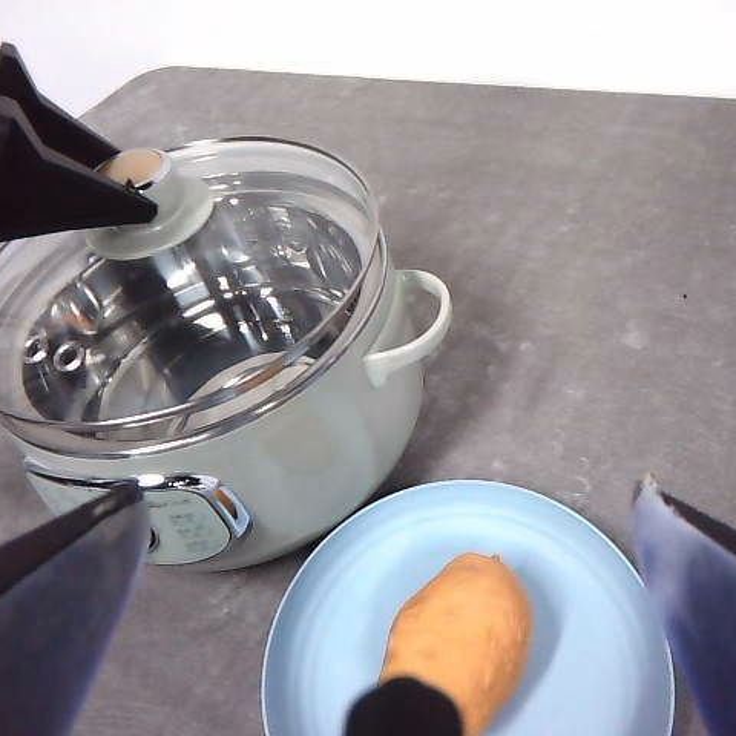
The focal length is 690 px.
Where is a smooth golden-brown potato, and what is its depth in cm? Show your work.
Pixel: (459, 637)
Edge pixels: (434, 686), (508, 569)
Size in pixels = √((508 − 434)² + (686 − 569)²) = 138 px
True size ≈ 6.7 cm
Depth = focal length × true size ÷ size in pixels = 690 × 6.7 ÷ 138 = 33.5 cm
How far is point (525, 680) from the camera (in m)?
0.35
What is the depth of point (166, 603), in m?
0.41
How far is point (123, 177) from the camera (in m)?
0.38
